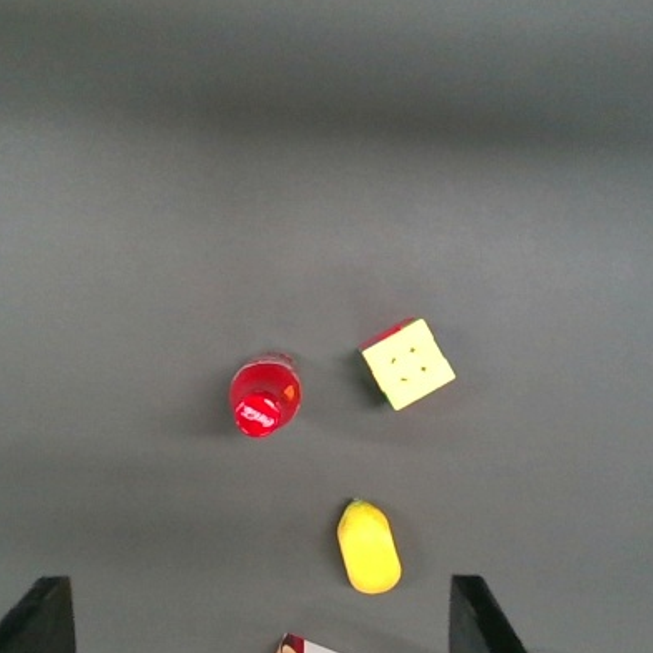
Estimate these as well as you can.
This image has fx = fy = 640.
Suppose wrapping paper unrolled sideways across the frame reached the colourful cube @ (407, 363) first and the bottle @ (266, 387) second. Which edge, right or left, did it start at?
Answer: right
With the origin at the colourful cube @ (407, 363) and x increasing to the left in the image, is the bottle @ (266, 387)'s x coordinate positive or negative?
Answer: positive
